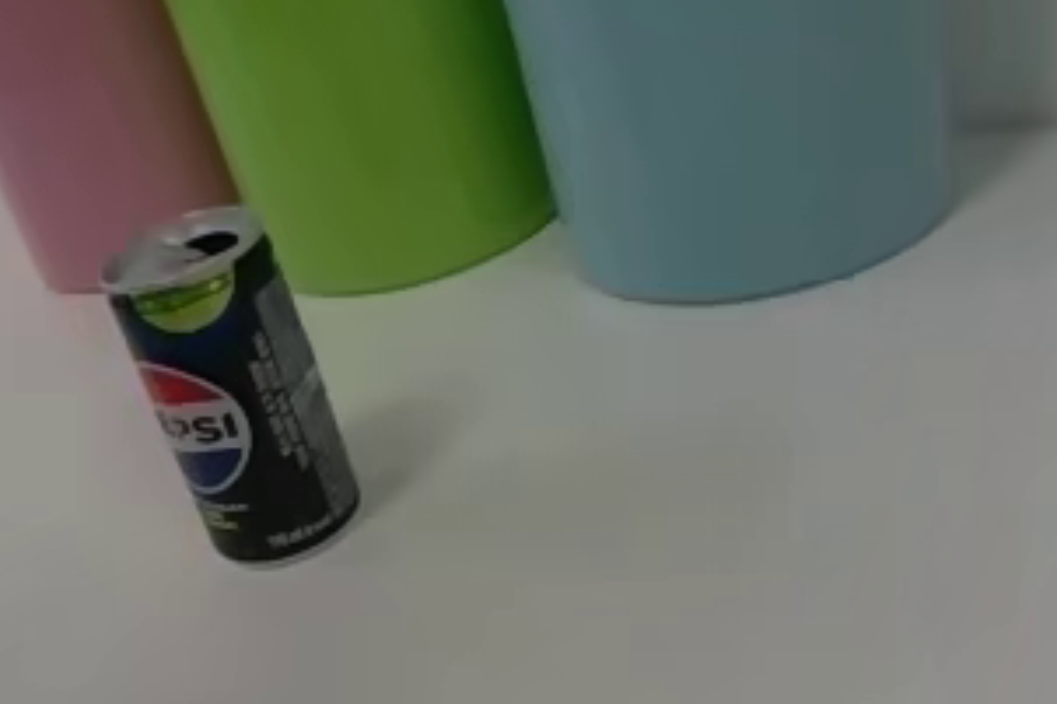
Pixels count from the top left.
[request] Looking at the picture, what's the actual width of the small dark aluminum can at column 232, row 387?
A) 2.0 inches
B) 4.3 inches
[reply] A
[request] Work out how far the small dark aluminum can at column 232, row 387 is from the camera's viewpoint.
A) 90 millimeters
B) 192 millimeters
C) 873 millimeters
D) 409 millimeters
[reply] D
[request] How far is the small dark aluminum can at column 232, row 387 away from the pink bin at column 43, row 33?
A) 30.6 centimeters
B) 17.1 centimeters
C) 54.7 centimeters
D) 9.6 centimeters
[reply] A
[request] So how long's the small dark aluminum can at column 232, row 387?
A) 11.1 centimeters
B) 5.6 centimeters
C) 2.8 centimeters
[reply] A
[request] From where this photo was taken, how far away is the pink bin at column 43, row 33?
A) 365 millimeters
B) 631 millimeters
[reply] B
